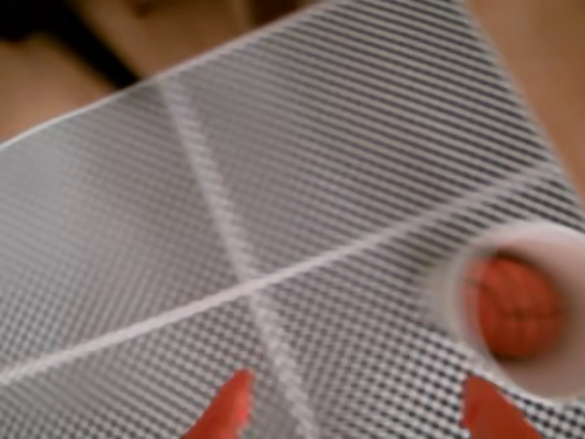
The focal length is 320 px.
[request] I'm wondering how far the spot at x=235, y=203 is from the spot at x=269, y=137. Answer in cm.
[reply] 6.3
[request] In this picture, how far from the camera is the spot at x=232, y=323, in cm?
[reply] 25.8
[request] Tell me how far it is between the spot at x=483, y=174 and the spot at x=340, y=83. Answer in cm.
[reply] 14.1
[request] Camera-to-spot at x=269, y=137 range, in cm?
[reply] 26.9
